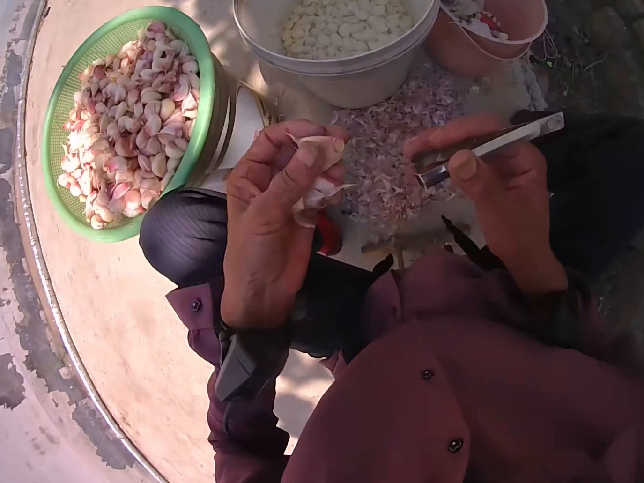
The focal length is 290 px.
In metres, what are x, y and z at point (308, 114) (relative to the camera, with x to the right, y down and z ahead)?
(-0.036, -0.318, 0.675)

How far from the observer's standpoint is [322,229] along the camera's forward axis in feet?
2.103

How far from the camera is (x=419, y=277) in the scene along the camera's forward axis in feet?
1.111

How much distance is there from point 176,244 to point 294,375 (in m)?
0.723

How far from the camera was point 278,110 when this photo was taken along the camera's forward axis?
0.676 m

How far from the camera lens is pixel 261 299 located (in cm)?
20.5

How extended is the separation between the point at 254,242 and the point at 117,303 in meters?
1.211

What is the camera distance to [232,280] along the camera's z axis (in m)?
0.198

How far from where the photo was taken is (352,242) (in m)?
0.716

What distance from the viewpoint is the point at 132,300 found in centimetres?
97.1

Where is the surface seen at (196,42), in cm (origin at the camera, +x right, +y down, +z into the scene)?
(-17.3, -26.6, 29.3)

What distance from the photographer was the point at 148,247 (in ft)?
0.901

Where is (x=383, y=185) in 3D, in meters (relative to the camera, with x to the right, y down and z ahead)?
(0.141, -0.129, 0.640)

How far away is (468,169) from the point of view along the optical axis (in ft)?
0.468
